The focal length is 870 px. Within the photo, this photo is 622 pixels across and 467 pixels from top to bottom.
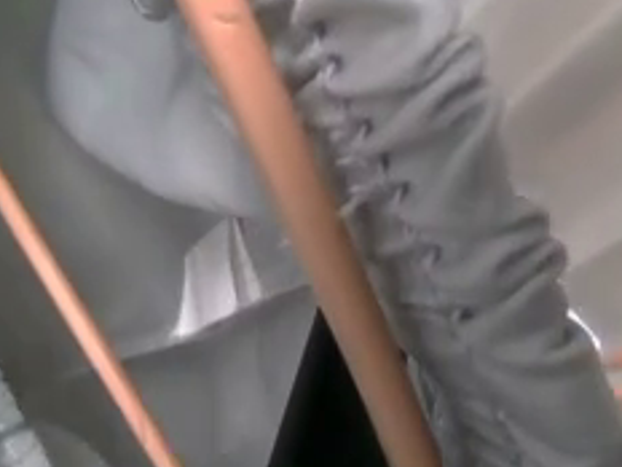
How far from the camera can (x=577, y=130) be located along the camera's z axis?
1253 millimetres

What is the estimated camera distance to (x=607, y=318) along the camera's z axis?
1297mm

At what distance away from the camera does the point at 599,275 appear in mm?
1293

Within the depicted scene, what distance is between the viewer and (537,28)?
126.6cm

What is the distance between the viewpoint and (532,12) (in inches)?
49.68

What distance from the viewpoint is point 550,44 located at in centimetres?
124.8
